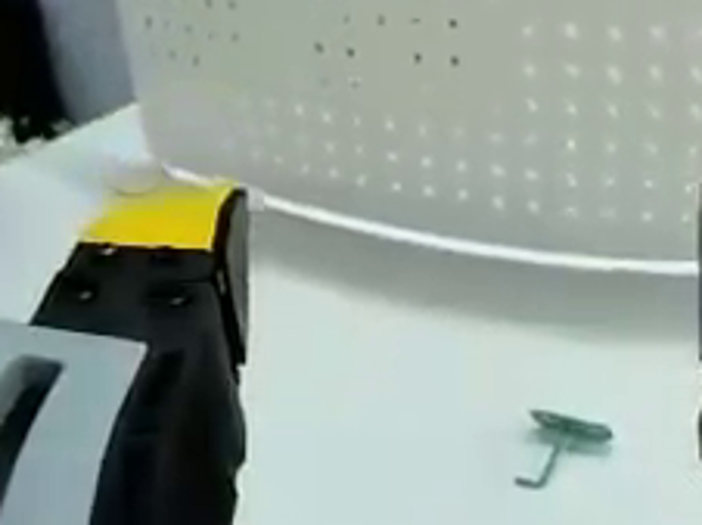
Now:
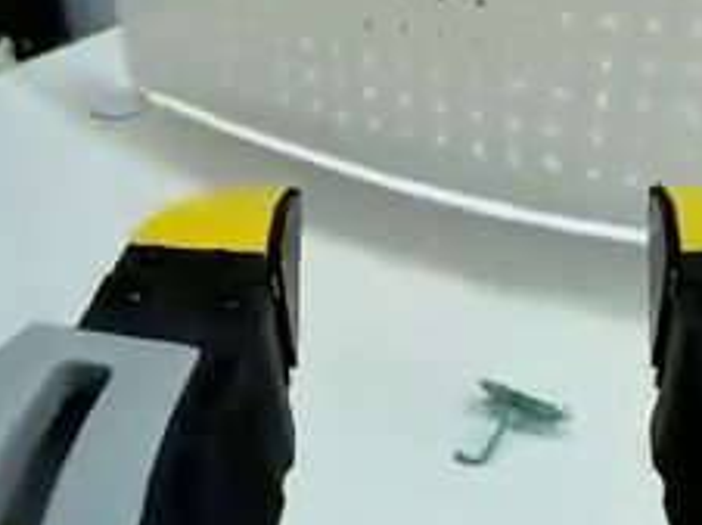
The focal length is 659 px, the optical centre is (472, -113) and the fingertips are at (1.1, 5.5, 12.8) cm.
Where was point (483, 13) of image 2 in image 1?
[493, 74]
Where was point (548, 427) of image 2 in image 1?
[597, 447]
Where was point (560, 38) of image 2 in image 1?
[568, 91]
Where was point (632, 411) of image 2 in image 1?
[678, 414]
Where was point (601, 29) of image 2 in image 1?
[606, 80]
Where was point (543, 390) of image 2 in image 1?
[588, 414]
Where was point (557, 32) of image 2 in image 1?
[564, 86]
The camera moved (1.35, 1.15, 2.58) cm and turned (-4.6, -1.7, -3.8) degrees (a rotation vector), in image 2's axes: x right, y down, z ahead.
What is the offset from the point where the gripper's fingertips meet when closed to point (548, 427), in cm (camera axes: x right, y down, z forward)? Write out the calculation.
Match in image 1: (597, 447)
Lens distortion: too large to triangulate
Depth ≈ 22.7 cm
Right of the camera ≈ 3.5 cm
Down from the camera ≈ 25.0 cm
From the fingertips = (right, down, depth) - fingertips = (3.5, 25.0, 22.7) - (1.1, 5.5, 12.8) = (2.4, 19.5, 9.9) cm
Would the fingertips close on that exact spot? no
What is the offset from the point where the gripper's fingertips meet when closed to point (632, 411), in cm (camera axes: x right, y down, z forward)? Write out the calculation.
Match in image 1: (678, 414)
Lens distortion: too large to triangulate
Depth ≈ 23.3 cm
Right of the camera ≈ 7.6 cm
Down from the camera ≈ 25.0 cm
From the fingertips = (right, down, depth) - fingertips = (7.6, 25.0, 23.3) - (1.1, 5.5, 12.8) = (6.5, 19.5, 10.5) cm
Would the fingertips close on that exact spot? no
